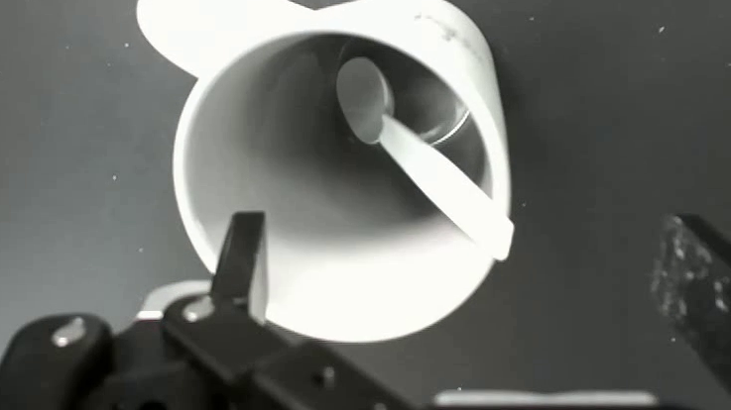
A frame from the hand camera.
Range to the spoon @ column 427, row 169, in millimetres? 203 millimetres.
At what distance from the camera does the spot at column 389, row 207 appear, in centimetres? 26.2 centimetres.
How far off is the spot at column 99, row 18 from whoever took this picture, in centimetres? 31.3 centimetres.
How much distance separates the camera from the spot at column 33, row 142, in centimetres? 34.4 centimetres.
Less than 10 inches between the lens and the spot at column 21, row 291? No.
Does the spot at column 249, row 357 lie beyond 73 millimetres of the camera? Yes.
